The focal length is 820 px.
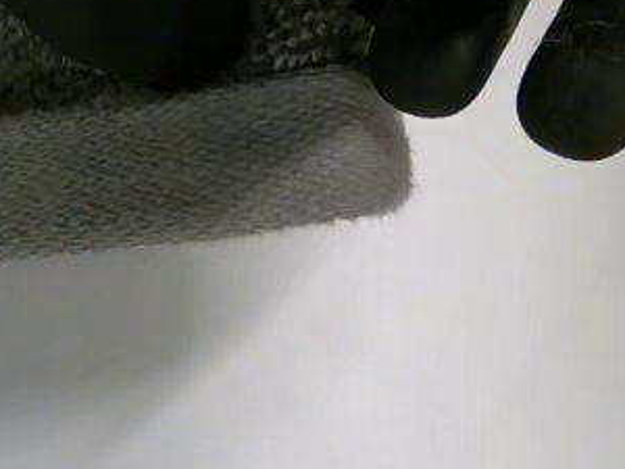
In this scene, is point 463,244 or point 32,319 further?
point 463,244

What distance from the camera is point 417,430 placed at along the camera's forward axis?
0.999 feet

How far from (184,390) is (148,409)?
1.2 cm

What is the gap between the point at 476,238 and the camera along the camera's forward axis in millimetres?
368

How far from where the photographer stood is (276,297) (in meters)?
0.265

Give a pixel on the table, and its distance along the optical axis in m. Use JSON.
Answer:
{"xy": [286, 461], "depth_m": 0.256}

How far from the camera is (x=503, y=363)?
357 millimetres

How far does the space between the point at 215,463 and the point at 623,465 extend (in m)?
0.270

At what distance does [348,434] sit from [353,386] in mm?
16

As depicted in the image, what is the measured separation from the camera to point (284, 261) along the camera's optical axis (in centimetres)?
27.0

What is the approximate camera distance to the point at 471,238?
36.5 centimetres

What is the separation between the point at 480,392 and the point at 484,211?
0.283 feet

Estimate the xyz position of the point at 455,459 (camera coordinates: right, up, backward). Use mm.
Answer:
(54, -84, -317)

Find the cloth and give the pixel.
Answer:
[17,192]

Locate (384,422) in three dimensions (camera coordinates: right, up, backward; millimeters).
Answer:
(25, -65, -292)

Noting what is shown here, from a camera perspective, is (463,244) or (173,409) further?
(463,244)

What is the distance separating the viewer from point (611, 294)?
47.0 cm

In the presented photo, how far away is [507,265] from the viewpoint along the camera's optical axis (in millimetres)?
384
